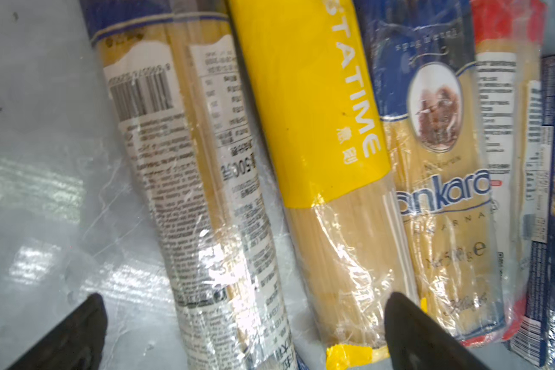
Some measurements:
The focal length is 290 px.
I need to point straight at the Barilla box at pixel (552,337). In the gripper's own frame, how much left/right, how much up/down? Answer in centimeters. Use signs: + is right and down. [27.7, 17.2]
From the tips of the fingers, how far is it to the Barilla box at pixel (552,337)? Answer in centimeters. 34.0
